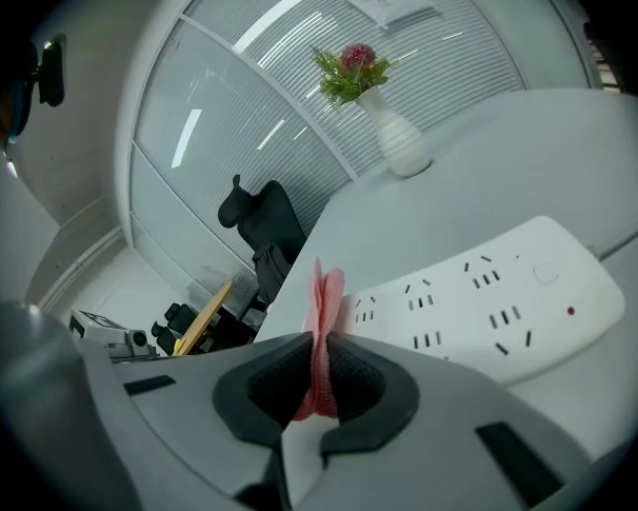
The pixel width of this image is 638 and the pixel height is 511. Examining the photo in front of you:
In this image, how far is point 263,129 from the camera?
26.68 inches

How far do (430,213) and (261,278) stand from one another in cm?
83.0

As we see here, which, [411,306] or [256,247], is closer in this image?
[411,306]

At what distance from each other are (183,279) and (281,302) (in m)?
2.564

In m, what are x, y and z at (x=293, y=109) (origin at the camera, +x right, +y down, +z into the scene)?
(-0.127, -0.700, 0.597)

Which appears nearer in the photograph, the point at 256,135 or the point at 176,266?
the point at 256,135

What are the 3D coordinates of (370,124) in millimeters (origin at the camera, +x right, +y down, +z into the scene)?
(227, -588, 577)

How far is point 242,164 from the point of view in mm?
818

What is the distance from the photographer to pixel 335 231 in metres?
0.385

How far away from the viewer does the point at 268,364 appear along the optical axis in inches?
2.38

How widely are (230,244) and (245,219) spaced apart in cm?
45.2

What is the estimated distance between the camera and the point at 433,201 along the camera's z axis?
198mm

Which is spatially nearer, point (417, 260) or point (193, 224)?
point (417, 260)

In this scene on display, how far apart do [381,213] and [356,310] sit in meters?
0.223

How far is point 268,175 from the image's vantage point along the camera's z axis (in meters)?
0.832

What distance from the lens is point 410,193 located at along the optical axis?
0.859 ft

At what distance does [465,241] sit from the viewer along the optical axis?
121mm
